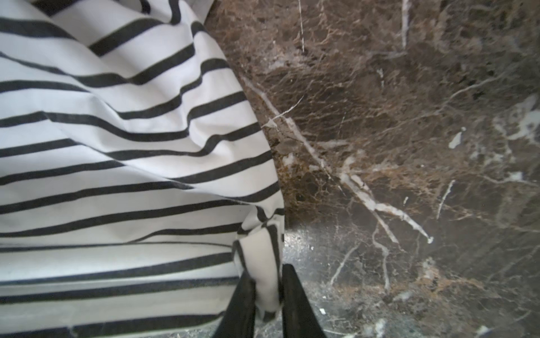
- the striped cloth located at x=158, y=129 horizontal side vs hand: left
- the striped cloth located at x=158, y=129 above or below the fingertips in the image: above
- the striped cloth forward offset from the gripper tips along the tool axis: 5.7 cm
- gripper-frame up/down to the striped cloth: up 5.3 cm
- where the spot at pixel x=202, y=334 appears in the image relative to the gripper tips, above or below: below
